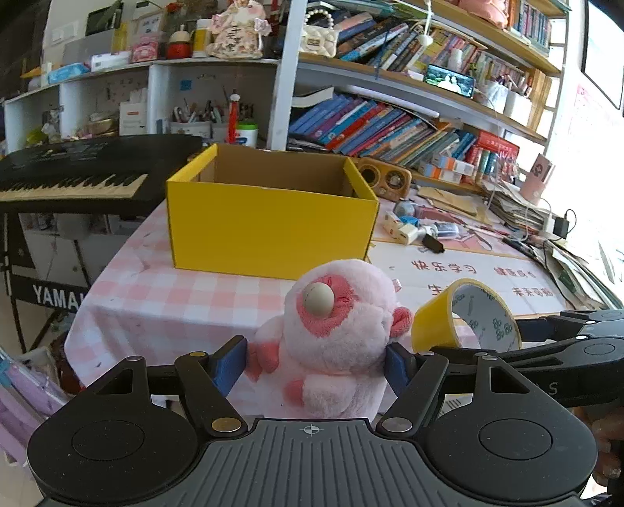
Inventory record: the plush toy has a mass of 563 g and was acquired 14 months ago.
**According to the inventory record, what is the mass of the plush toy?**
563 g

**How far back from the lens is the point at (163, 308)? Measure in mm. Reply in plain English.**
The point at (163, 308) has a depth from the camera of 285 mm.

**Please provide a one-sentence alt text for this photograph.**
A robotic gripper holds a pink plush toy in front of a cluttered table with a yellow box, a keyboard and bookshelves.

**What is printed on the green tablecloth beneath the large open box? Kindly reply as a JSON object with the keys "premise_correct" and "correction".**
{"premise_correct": false, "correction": "The tablecloth is not green; it has a pink and white checked pattern."}

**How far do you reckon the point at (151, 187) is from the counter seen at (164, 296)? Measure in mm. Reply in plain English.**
The 3D distance between the point at (151, 187) and the counter seen at (164, 296) comes to 336 mm.

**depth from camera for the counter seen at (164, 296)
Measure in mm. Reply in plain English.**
The z-distance from the camera to the counter seen at (164, 296) is 299 mm.

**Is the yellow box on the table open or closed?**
Open at the top

